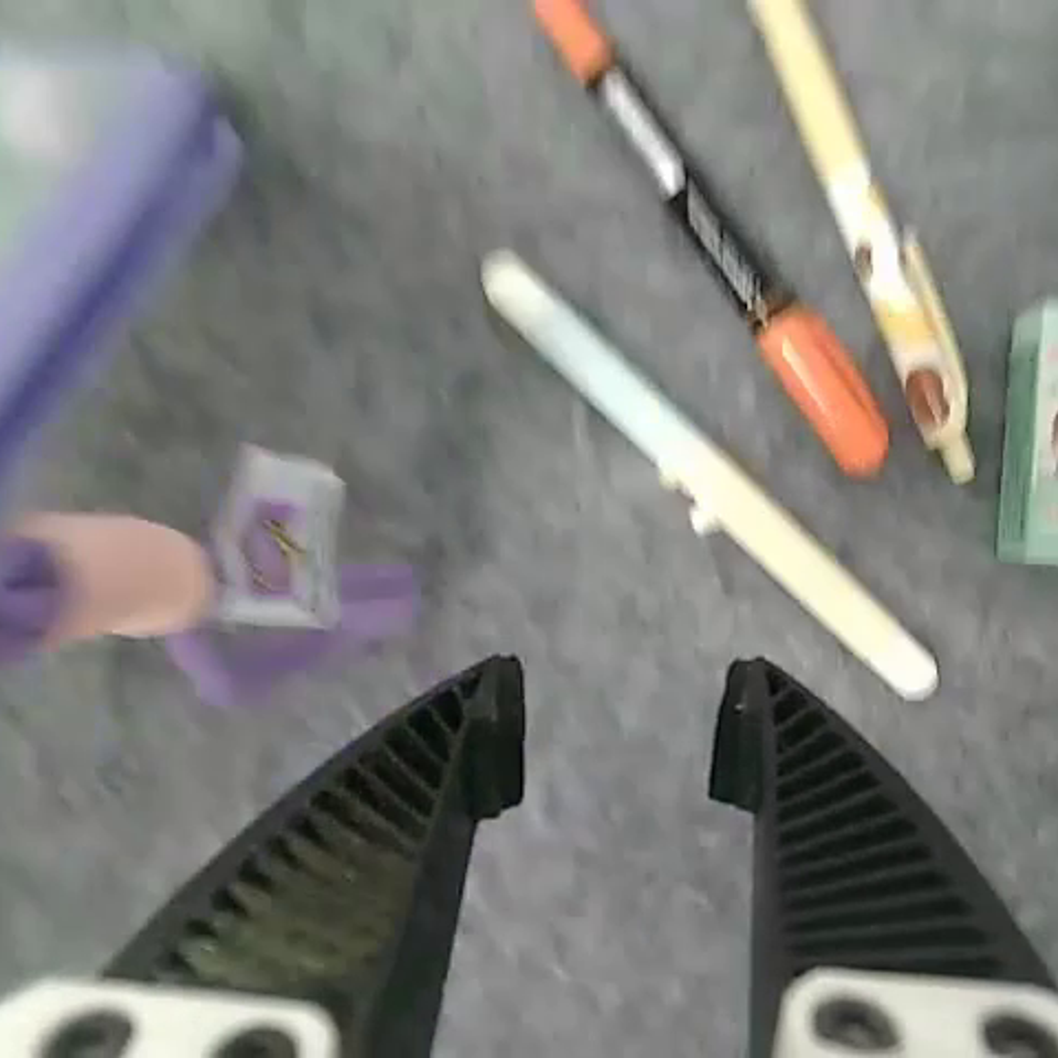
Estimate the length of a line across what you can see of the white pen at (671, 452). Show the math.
Physical span: about 14.8 cm
Opposite edges: (481, 270), (926, 698)
Span in pixels = sqrt((926 - 481)^2 + (698 - 270)^2) = 617 px
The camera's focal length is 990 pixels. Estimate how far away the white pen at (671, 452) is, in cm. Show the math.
Depth = focal length * physical span / span in pixels = 990 * 14.8 / 617 = 23.7 cm
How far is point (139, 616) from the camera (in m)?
0.16
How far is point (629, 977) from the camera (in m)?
0.24
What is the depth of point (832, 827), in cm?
9.9
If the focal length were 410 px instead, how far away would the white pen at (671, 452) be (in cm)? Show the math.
Depth = focal length * physical span / span in pixels = 410 * 14.8 / 617 = 9.8 cm
